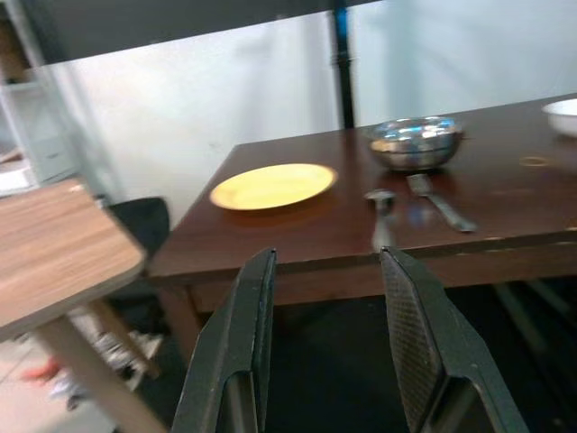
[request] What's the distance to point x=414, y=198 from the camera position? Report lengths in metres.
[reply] 0.485
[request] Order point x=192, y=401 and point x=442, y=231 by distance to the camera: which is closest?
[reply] point x=192, y=401
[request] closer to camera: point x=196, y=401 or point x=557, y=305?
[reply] point x=196, y=401
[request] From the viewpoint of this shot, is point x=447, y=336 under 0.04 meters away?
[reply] No
